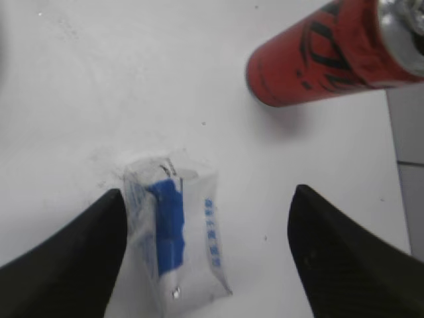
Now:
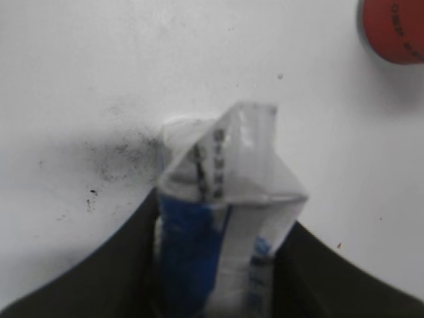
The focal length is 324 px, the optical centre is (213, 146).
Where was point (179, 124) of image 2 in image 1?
[139, 163]
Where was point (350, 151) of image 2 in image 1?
[258, 167]
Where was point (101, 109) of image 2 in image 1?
[85, 159]
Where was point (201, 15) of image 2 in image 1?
[145, 92]
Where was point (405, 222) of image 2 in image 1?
hidden
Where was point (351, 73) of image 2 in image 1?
[249, 117]
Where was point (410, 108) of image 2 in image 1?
[293, 134]
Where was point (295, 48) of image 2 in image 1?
[209, 105]
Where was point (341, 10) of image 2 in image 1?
[235, 79]
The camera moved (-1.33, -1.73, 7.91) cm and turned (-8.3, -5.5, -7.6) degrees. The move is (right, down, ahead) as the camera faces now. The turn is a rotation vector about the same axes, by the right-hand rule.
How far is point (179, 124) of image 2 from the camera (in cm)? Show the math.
In image 1: (139, 163)
Lens distortion: small
With the camera's turn undone = (139, 163) rotated by (8.3, 5.5, 7.6) degrees = (172, 108)
Shift in y = 108 - 124 = -16 px
Pixels from centre = 108 - 146 = -38 px
Depth = (focal length * move down - pixels from centre * move ahead) / shift = (324 * (-1.73) - (-38) * 7.91) / (-16) = (-560.52 - (-300.58)) / (-16) = -259.94 / (-16) = 16.2 cm
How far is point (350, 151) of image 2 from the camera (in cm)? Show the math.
In image 1: (258, 167)
Lens distortion: small
With the camera's turn undone = (258, 167) rotated by (8.3, 5.5, 7.6) degrees = (290, 128)
Shift in x = 290 - 350 = -60 px
Pixels from centre = 290 - 213 = 77 px
Depth = (focal length * move right - pixels from centre * move ahead) / shift = (324 * (-1.33) - 77 * 7.91) / (-60) = (-430.92 - 609.07) / (-60) = -1039.99 / (-60) = 17.3 cm
